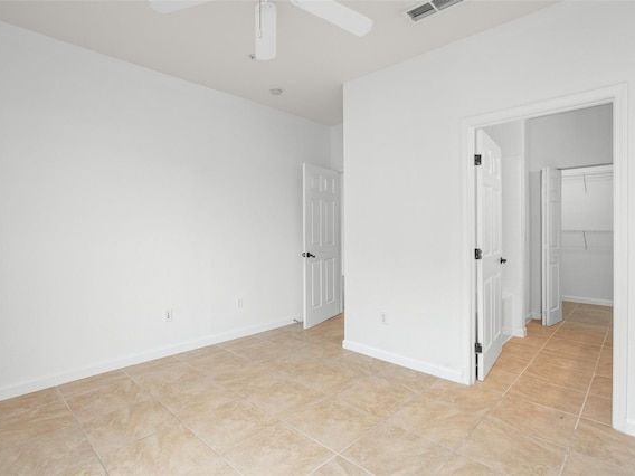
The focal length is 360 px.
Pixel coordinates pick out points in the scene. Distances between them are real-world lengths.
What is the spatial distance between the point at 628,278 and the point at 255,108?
12.7 ft

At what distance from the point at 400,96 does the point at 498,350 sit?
2.55 m

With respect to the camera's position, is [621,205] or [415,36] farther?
[415,36]

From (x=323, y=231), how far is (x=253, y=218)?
39.2 inches

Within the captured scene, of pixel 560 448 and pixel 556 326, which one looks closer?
pixel 560 448

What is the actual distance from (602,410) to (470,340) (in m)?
0.91

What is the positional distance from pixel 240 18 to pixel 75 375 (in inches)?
124

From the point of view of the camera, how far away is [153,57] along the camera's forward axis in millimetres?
3199

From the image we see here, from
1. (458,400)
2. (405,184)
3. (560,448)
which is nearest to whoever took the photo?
(560,448)

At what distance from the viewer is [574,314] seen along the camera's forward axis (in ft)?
16.5

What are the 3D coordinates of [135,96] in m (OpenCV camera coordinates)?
(-1.70, -1.33, 3.37)

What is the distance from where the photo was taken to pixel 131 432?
225 cm

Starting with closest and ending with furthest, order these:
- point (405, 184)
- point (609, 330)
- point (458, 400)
point (458, 400)
point (405, 184)
point (609, 330)

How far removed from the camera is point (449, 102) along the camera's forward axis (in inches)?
115

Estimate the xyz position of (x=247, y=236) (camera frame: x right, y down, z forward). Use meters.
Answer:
(-0.84, -0.02, 4.30)

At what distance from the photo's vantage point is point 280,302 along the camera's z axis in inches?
184

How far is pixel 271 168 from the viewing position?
454 centimetres

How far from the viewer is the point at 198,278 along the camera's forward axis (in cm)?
384

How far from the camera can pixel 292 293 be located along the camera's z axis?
190 inches

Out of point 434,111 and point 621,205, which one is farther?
point 434,111

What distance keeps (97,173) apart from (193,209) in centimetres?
93

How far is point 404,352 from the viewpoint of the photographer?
327cm

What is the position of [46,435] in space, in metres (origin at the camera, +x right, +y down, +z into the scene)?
(-1.69, 1.23, 2.24)
